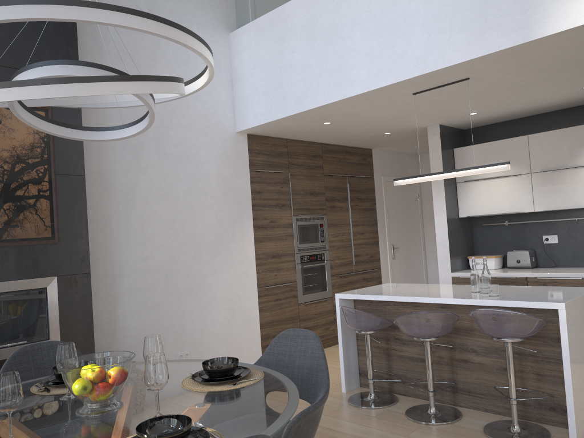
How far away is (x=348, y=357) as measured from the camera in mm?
4398

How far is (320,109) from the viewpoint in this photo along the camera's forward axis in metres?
4.57

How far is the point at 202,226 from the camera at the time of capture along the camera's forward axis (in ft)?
16.1

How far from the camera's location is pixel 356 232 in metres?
6.60

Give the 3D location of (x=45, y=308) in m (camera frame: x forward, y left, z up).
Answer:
(3.55, 1.73, -0.63)

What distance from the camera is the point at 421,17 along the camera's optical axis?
3732mm

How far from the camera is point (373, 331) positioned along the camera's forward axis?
13.2 ft

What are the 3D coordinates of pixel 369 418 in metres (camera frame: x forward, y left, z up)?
(3.71, -0.57, -1.46)

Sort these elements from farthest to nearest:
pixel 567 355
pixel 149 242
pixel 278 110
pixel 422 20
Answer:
pixel 278 110, pixel 149 242, pixel 422 20, pixel 567 355

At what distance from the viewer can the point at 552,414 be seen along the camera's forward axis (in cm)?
335

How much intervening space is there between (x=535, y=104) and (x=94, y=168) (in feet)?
13.7

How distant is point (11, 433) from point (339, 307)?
9.41 feet

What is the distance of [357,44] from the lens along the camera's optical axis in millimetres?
4152

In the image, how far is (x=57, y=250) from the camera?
3630 millimetres

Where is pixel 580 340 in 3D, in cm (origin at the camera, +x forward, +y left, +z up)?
(326, -186, -78)

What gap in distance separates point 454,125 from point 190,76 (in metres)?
2.97

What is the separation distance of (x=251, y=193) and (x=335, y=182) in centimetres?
142

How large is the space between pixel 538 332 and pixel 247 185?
3097mm

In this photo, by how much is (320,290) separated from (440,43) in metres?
6.24

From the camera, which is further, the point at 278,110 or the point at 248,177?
the point at 248,177

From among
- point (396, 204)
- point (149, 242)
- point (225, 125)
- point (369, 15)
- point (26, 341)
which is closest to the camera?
point (26, 341)

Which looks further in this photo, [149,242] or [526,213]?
[526,213]

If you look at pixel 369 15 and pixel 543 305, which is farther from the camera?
pixel 369 15
